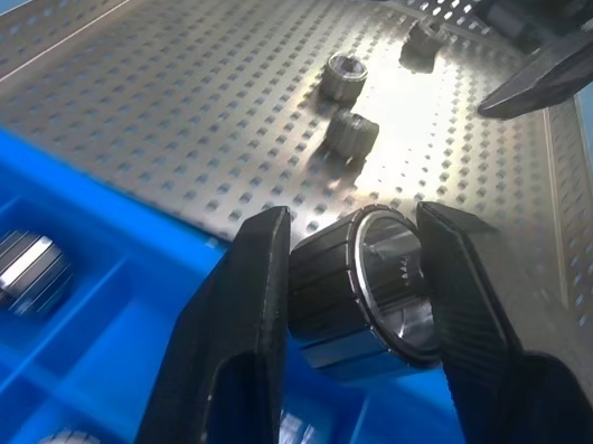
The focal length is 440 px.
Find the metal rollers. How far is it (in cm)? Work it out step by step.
Pixel: (367, 283)
Edge pixels: (342, 218), (370, 377)
Size in pixels = √((370 - 342)² + (377 - 218)²) = 161 px
Physical size ≈ 3.2 cm
Depth = focal length · physical size / size in pixels = 440 · 3.2 / 161 = 8.7 cm
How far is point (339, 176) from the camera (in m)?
0.301
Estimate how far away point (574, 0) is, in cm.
18.1
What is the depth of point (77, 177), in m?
0.178
